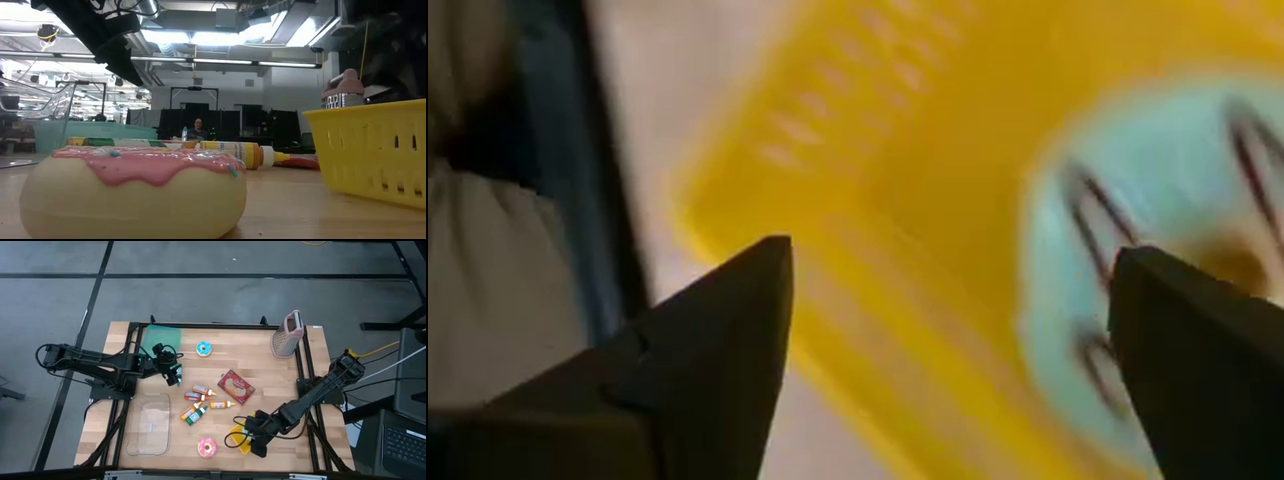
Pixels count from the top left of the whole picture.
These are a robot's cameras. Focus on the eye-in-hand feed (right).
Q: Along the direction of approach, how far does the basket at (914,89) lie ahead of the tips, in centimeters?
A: 6.8 centimeters ahead.
